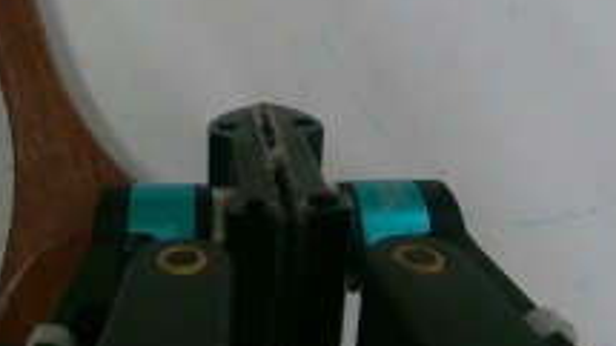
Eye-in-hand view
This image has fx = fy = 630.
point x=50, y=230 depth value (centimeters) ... 10
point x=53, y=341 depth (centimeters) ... 6
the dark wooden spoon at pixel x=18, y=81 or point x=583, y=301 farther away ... point x=583, y=301
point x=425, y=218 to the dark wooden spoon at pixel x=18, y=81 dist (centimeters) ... 9
